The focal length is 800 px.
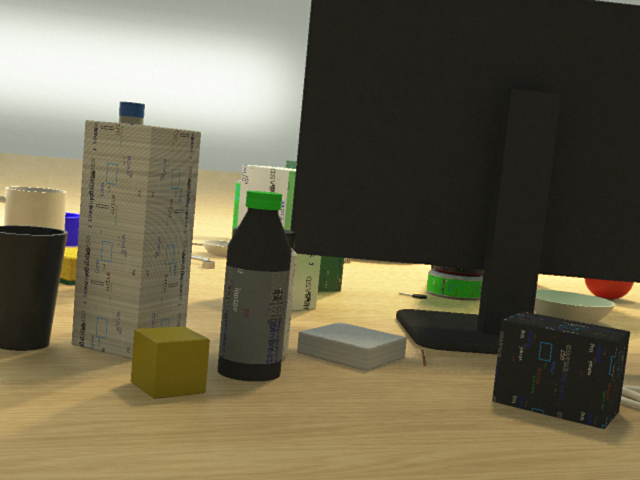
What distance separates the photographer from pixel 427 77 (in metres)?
0.881

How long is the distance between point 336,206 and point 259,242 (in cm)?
25.2

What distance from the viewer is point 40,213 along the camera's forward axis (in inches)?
46.22

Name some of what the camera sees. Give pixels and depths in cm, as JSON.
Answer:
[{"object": "cup", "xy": [29, 284], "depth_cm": 67.6}, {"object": "box", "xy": [561, 368], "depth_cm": 63.7}]

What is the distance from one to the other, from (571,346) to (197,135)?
0.372 m

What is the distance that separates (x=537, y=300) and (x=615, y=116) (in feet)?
0.858

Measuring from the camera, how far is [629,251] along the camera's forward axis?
919 mm

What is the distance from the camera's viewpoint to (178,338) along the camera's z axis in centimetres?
60.5

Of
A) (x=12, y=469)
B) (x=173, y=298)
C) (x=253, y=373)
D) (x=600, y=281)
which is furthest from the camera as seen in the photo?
(x=600, y=281)

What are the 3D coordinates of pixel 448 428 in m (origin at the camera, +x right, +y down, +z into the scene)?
(0.095, 0.139, 0.590)

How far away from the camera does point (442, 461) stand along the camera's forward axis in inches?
20.61

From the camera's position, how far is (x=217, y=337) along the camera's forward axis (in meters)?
0.800

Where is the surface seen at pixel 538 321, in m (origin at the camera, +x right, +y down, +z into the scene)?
(0.183, 0.068, 0.668)

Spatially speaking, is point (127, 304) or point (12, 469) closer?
point (12, 469)

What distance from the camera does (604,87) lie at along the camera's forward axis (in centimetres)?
89.6

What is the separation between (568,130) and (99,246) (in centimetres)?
52.8

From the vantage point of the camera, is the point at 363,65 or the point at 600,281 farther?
the point at 600,281

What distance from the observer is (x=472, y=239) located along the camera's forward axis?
35.64 inches
